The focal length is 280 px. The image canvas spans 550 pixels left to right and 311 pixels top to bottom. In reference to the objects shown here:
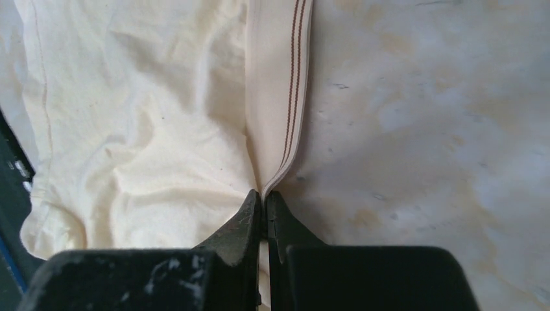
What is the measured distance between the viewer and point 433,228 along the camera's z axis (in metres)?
0.133

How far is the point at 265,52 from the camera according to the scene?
13.8 cm

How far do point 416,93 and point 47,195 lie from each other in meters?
0.262

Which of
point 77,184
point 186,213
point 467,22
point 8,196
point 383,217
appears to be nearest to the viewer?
point 467,22

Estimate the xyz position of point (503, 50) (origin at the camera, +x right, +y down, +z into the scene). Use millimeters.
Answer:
(94, -44, 114)

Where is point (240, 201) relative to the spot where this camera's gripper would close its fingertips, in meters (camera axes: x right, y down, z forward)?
(-0.015, 0.004, 0.004)

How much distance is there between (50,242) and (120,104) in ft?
0.416

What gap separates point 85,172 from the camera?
19.5 centimetres

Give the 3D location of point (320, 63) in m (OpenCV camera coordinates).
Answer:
(0.022, -0.046, 0.136)

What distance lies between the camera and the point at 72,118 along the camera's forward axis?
7.83 inches

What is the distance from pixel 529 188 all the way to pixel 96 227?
0.825 feet

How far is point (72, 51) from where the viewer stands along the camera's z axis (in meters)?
0.190

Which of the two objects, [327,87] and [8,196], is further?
[8,196]

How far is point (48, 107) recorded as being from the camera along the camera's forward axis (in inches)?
8.12

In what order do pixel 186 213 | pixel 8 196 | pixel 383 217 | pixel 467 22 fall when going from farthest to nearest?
pixel 8 196 > pixel 186 213 > pixel 383 217 > pixel 467 22

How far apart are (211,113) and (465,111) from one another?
12.1cm

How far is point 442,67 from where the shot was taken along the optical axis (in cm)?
12.2

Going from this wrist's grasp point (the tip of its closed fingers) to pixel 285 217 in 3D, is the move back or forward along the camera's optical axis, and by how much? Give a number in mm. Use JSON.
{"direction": "back", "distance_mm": 46}

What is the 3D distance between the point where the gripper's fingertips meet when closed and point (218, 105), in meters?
0.055

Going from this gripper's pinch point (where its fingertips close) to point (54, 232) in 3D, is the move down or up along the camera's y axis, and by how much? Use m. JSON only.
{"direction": "down", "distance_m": 0.036}

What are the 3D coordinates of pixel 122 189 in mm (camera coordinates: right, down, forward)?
(-103, 22, 188)

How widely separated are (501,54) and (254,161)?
118 mm

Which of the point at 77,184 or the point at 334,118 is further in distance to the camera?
the point at 77,184

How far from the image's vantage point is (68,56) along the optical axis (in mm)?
192

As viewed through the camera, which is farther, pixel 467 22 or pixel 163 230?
pixel 163 230

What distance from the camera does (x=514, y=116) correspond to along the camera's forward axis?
116 mm

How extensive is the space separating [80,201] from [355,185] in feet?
0.630
